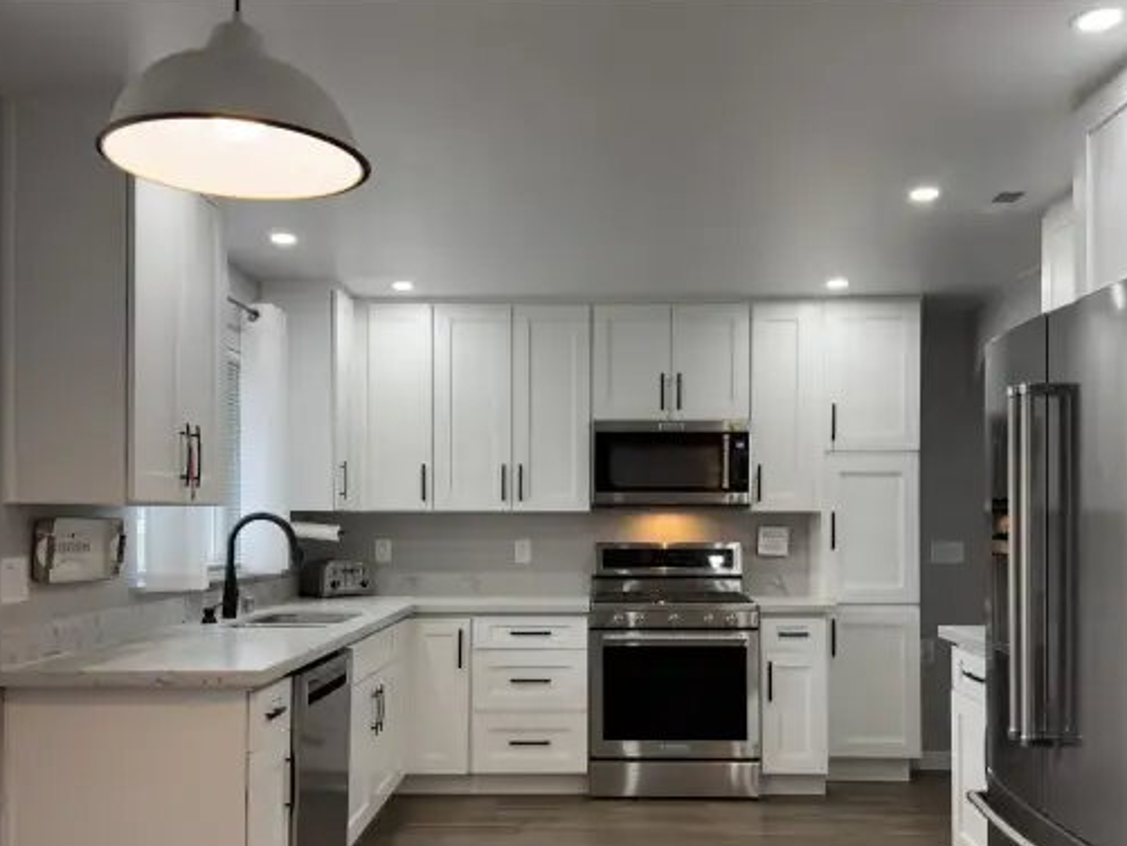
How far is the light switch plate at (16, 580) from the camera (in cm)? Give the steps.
Edges: (13, 556), (15, 604)
Real size ~ 12.8 cm
Size in pixels = sqrt((15 - 13)**2 + (604 - 556)**2) = 48 px
Focal length ~ 970 px
Distance from the camera = focal length * real size / size in pixels = 970 * 12.8 / 48 = 258.7 cm
